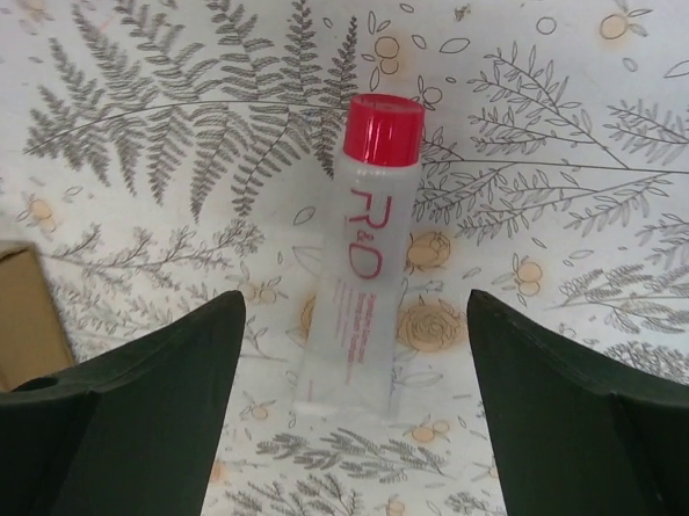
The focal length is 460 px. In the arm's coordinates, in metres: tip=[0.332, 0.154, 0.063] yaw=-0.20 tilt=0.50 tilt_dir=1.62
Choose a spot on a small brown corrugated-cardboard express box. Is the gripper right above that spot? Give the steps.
Small brown corrugated-cardboard express box: pixel (28, 344)
Where the gripper would land: (366, 267)
Error right in the picture ≈ -0.166 m
Error up in the picture ≈ -0.055 m
Picture right, in the arm's axes = (cos(yaw), sin(yaw)) = (cos(-0.20), sin(-0.20)) = (0.980, -0.199)
Picture up, in the arm's axes = (-sin(yaw), cos(yaw)) = (0.199, 0.980)
Move = error right × picture right + error up × picture up = -0.166 × (0.980, -0.199) + (-0.055) × (0.199, 0.980) = (-0.174, -0.021) m
New position = tip + move = (0.332, 0.154) + (-0.174, -0.021) = (0.158, 0.133) m
Distance to move = √((-0.174)² + (-0.021)²) = 0.175 m
Lined up (within 0.02 m)? 0.175 ≥ 0.02, so no
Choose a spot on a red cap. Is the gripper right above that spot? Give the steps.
Red cap: pixel (386, 122)
Where the gripper would land: (366, 267)
Error right in the picture ≈ 0.007 m
Error up in the picture ≈ 0.053 m
Picture right, in the arm's axes = (cos(yaw), sin(yaw)) = (cos(-0.20), sin(-0.20)) = (0.980, -0.199)
Picture up, in the arm's axes = (-sin(yaw), cos(yaw)) = (0.199, 0.980)
Move = error right × picture right + error up × picture up = 0.007 × (0.980, -0.199) + 0.053 × (0.199, 0.980) = (0.017, 0.051) m
New position = tip + move = (0.332, 0.154) + (0.017, 0.051) = (0.349, 0.205) m
Distance to move = √(0.017² + 0.051²) = 0.054 m
Lined up (within 0.02 m)? 0.054 ≥ 0.02, so no
